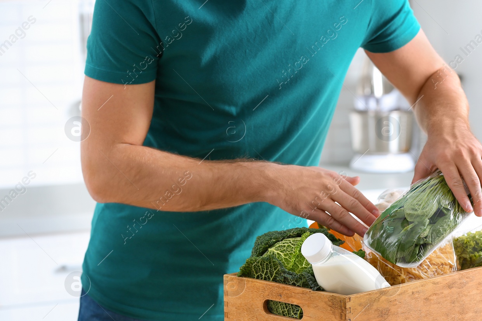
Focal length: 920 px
Relative to the camera, the plastic bag of greens seen at (x=415, y=223) sits at a depth of 4.2 ft.
The straight-line distance between the green leafy vegetable seen at (x=283, y=263) and the plastic bag of greens seen at (x=415, y=223) is 0.6 ft.
